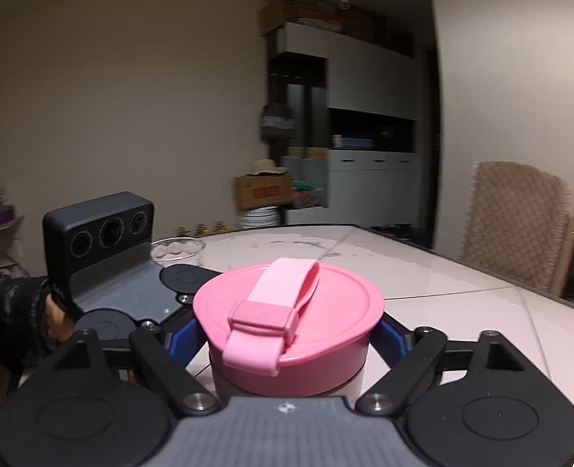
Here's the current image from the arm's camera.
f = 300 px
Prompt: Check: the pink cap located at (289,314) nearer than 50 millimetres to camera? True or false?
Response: False

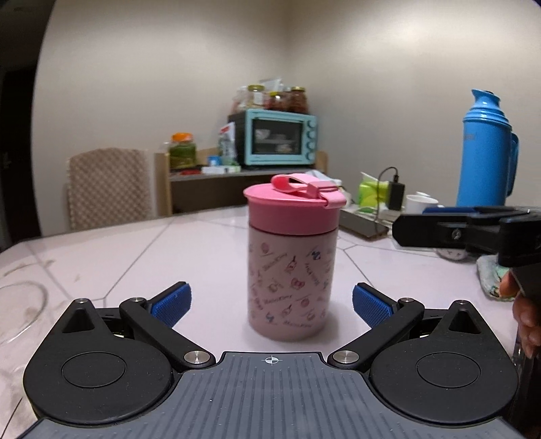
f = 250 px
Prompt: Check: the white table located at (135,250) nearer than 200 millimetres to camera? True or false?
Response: False

